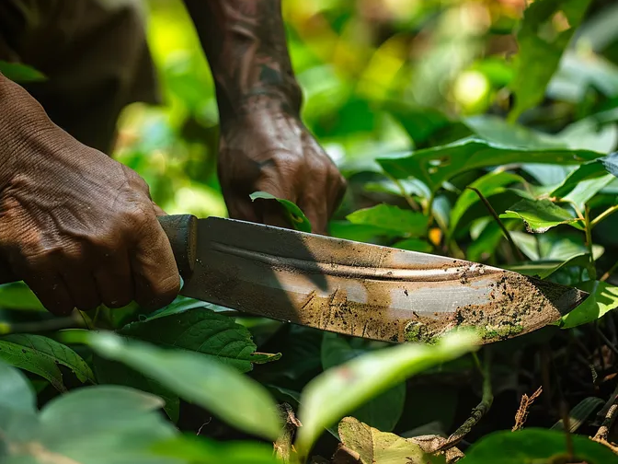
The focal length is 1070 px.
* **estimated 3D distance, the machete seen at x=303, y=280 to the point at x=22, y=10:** 42.8 centimetres
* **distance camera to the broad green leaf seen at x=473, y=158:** 77.7 centimetres
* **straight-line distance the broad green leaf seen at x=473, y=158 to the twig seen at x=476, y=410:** 19.2 centimetres
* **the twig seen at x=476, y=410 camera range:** 67.7 centimetres
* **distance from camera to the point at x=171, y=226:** 69.1 centimetres
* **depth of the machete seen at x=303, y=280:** 69.3 centimetres
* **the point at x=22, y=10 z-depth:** 96.6 centimetres
